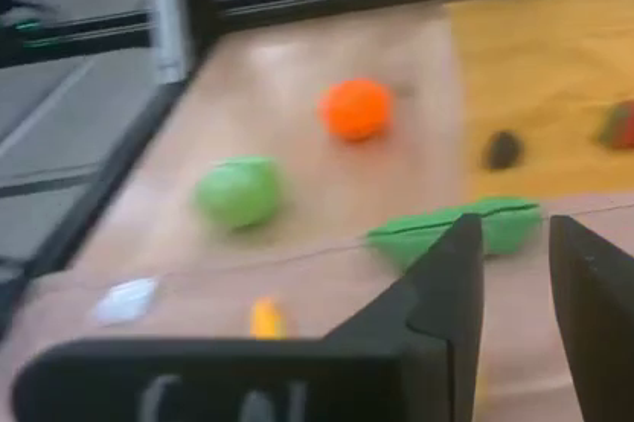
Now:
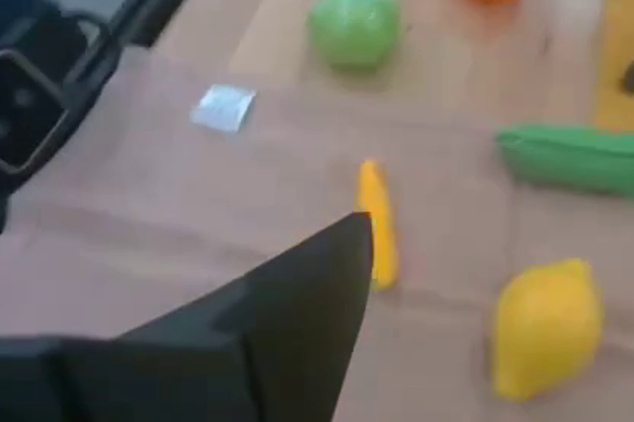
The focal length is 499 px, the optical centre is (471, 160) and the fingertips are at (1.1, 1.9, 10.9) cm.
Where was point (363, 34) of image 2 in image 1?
[242, 195]
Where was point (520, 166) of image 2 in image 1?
[399, 258]
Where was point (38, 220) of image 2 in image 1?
out of view
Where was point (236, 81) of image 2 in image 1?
[139, 274]
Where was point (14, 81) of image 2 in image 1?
out of view
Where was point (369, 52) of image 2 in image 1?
[256, 208]
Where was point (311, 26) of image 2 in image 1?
[203, 204]
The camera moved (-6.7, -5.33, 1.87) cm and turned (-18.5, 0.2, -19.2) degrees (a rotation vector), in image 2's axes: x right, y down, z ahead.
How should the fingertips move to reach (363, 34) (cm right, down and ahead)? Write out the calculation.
Same point in image 1: (242, 195)
Lens distortion: small
Without the rotation = (242, 195) rotated by (18.5, -0.2, 19.2) degrees = (256, -50)
Parallax in x = 256 - 363 = -107 px
Pixels from centre = 256 - 471 = -215 px
Depth = (focal length * move right - pixels from centre * move ahead) / parallax = (499 * (-6.7) - (-215) * 1.87) / (-107) = (-3343.3 - (-402.05)) / (-107) = -2941.25 / (-107) = 27.5 cm
Right of the camera = (x - centre x) * depth / focal length = (363 - 471) * 27.5 / 499 = -6.0 cm
Down from the camera = (y - centre y) * depth / focal length = (34 - 160) * 27.5 / 499 = -6.9 cm
Offset = (right, down, depth) - fingertips = (-6.0, -6.9, 27.5) - (1.1, 1.9, 10.9) = (-7.1, -8.8, 16.6) cm
Between the fingers? no
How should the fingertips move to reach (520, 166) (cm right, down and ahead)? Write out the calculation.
Same point in image 1: (399, 258)
Lens distortion: small
Without the rotation = (399, 258) rotated by (18.5, -0.2, 19.2) degrees = (396, 69)
Parallax in x = 396 - 520 = -124 px
Pixels from centre = 396 - 471 = -75 px
Depth = (focal length * move right - pixels from centre * move ahead) / parallax = (499 * (-6.7) - (-75) * 1.87) / (-124) = (-3343.3 - (-140.25)) / (-124) = -3203.05 / (-124) = 25.8 cm
Right of the camera = (x - centre x) * depth / focal length = (520 - 471) * 25.8 / 499 = 2.5 cm
Down from the camera = (y - centre y) * depth / focal length = (166 - 160) * 25.8 / 499 = 0.3 cm
Offset = (right, down, depth) - fingertips = (2.5, 0.3, 25.8) - (1.1, 1.9, 10.9) = (1.4, -1.6, 14.9) cm
Between the fingers? no
